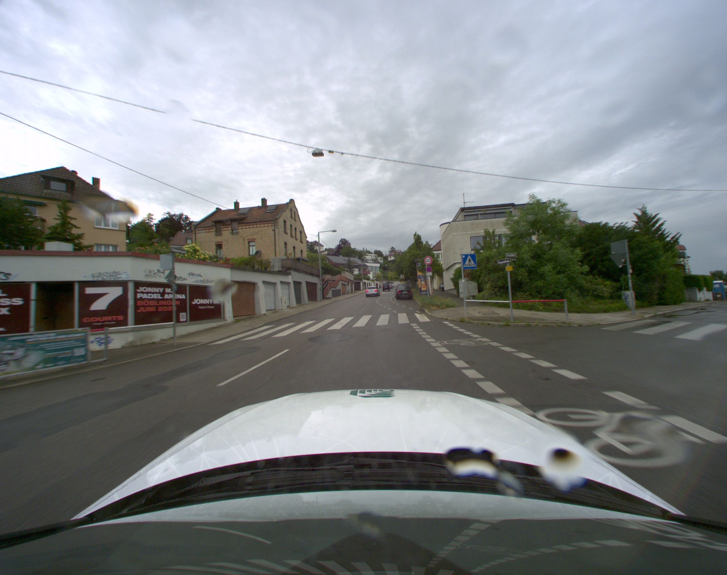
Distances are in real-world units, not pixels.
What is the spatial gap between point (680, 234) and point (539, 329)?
3551cm

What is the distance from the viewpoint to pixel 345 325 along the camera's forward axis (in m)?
12.1

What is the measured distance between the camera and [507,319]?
12177mm

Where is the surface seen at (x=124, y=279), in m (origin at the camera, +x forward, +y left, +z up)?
(10.15, 9.12, 0.25)

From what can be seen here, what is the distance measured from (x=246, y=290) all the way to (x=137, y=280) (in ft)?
26.4

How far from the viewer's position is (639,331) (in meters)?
8.74

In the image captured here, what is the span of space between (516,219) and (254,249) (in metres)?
30.3

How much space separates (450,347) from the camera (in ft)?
23.1

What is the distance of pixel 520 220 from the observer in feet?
57.4

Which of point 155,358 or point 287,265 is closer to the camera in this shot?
point 155,358

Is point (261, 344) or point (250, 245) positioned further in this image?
point (250, 245)

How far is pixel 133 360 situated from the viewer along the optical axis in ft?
25.7

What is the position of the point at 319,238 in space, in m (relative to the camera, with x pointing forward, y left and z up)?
(34.70, 6.21, 5.98)

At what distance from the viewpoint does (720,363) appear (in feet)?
16.2

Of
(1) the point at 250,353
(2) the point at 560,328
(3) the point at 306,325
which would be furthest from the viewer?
(3) the point at 306,325

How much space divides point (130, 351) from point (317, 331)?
6.19 m

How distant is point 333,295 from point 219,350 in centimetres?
3223

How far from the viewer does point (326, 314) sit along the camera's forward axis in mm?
18156

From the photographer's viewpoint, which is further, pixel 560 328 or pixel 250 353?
pixel 560 328

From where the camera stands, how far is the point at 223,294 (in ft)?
51.2

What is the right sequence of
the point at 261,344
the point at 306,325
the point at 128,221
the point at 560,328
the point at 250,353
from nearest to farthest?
the point at 250,353, the point at 261,344, the point at 560,328, the point at 306,325, the point at 128,221

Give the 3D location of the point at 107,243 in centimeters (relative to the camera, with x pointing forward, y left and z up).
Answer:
(2531, 2430, 392)

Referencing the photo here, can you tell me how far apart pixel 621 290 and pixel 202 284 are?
81.5ft
